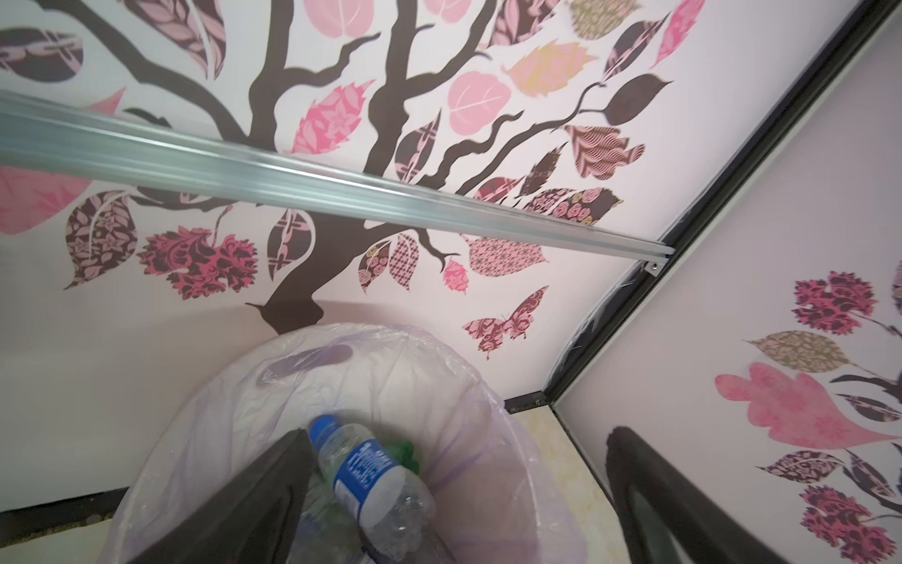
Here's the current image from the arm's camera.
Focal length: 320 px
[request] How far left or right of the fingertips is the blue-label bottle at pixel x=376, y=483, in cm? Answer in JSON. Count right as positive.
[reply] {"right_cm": -7.2}
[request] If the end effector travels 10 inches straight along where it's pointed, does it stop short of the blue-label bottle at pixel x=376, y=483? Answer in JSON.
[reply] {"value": false}
